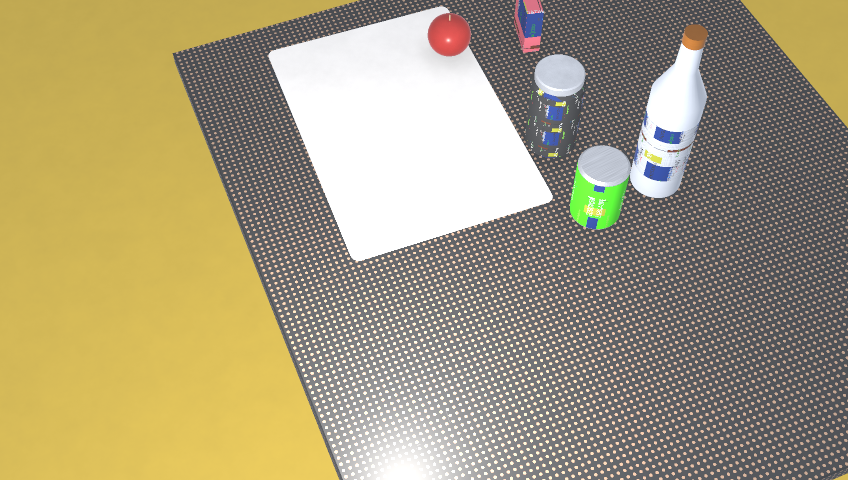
d(the surface at [539, 44], the bottle located at [671, 120]): 0.37m
the box located at [529, 24] / the surface at [615, 167] distance: 0.35m
farther item, the bottle located at [671, 120] vs the box located at [529, 24]: the box
distance camera to the jar located at [555, 106]: 1.57m
